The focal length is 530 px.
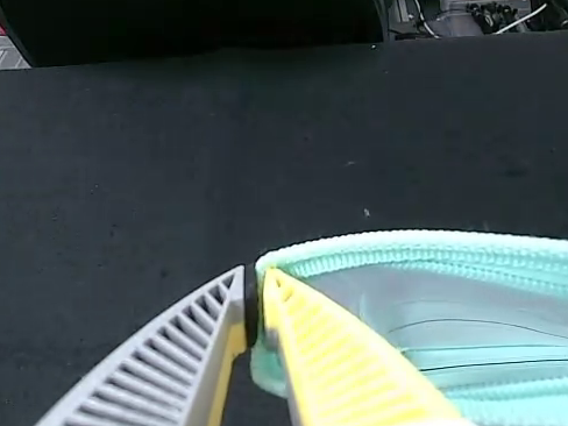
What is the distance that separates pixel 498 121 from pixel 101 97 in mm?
295

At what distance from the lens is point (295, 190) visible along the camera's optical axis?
13.83 inches

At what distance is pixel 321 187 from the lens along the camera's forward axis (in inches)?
13.81

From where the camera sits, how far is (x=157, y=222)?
345 millimetres

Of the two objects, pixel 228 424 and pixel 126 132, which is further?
pixel 126 132

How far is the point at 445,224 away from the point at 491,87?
12.1cm

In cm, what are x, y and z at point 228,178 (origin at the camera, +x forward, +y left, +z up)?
(36.0, 3.8, 2.3)

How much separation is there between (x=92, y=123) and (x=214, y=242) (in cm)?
14.6

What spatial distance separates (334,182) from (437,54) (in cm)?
14.2

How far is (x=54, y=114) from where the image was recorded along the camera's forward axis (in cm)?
40.5

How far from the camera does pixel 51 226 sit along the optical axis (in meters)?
0.351

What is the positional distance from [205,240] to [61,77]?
20.4cm

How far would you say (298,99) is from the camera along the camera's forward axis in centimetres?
39.3

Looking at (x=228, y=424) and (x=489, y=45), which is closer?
(x=228, y=424)

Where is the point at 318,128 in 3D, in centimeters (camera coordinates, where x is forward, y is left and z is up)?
(37.7, -2.5, 6.0)

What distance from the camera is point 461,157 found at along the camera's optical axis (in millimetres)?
354

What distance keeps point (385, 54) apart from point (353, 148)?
0.096 meters

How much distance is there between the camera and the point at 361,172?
35.4cm

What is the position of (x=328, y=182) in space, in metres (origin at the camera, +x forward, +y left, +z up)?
(0.353, -0.030, 0.021)

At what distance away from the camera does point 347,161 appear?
360 millimetres
